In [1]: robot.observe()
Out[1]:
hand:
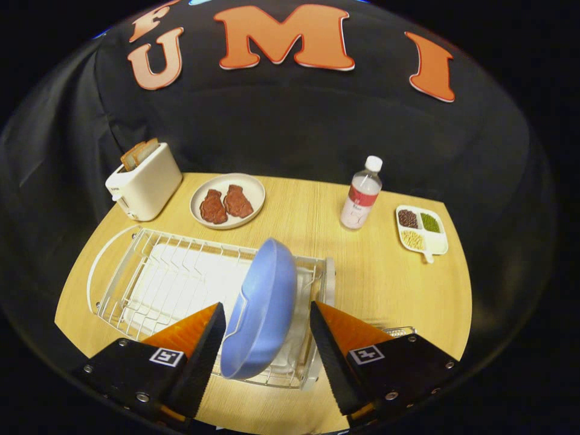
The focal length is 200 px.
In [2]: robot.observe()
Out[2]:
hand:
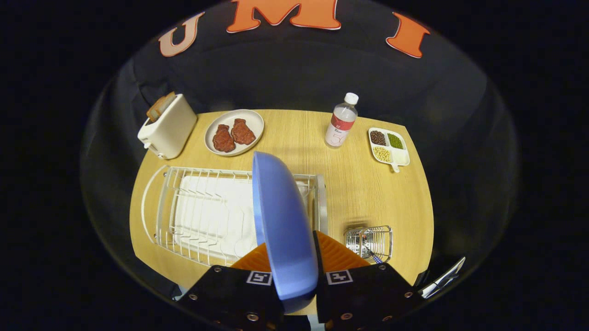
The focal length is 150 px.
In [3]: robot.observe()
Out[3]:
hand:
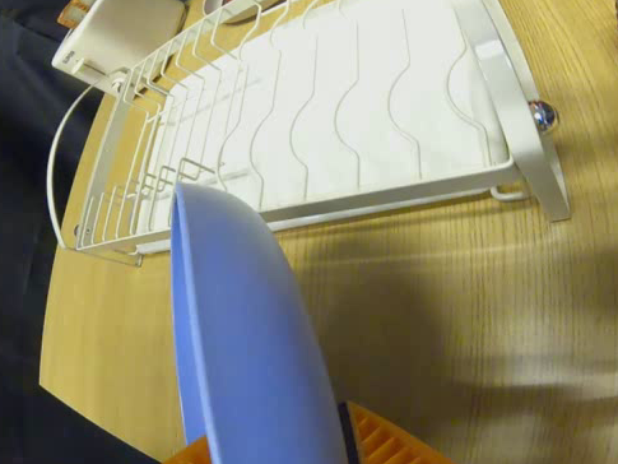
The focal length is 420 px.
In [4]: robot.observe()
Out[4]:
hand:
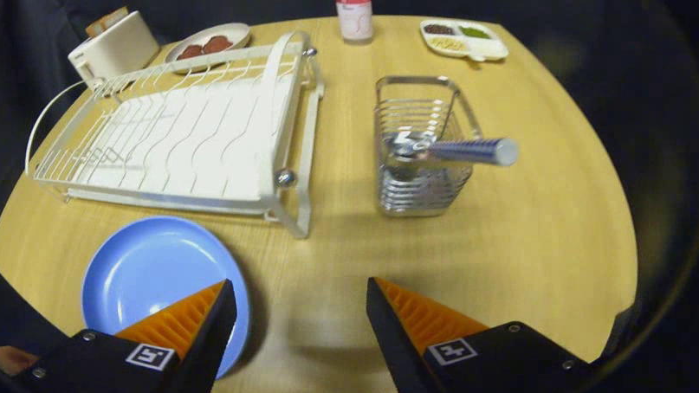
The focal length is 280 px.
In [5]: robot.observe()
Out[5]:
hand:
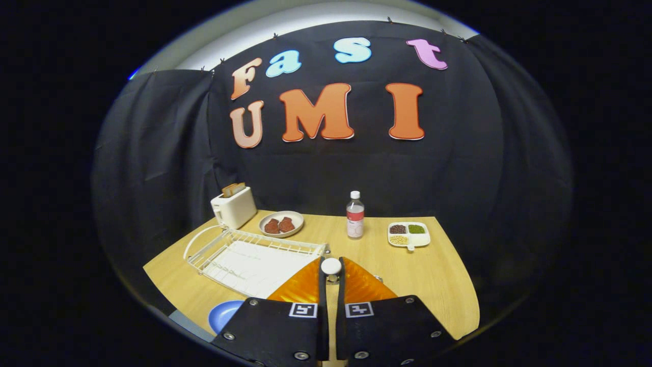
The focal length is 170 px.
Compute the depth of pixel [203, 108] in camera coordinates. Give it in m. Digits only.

0.746

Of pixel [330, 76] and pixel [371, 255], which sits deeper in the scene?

pixel [330, 76]

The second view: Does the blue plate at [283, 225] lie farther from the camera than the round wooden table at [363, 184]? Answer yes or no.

no

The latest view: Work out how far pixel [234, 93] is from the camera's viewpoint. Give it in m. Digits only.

0.708

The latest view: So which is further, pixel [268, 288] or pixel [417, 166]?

pixel [417, 166]

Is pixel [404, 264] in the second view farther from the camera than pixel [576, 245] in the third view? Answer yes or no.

yes

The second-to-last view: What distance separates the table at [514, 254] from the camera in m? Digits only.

0.232

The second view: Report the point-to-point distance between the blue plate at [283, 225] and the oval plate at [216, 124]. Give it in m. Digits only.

0.473

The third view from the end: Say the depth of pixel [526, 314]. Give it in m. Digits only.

0.199

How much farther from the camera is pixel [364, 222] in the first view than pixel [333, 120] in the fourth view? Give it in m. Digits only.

0.083

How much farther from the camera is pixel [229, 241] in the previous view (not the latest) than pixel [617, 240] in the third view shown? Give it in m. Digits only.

0.074

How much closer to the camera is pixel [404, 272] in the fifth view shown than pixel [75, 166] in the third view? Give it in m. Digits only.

0.565

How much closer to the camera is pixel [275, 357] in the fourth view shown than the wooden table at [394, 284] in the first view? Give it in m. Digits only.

0.144

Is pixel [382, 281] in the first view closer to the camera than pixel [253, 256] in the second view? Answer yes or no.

no

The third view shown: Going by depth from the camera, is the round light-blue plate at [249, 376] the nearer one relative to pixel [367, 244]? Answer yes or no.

yes

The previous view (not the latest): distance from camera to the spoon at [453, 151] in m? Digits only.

0.150

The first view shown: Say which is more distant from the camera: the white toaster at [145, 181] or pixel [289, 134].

pixel [289, 134]

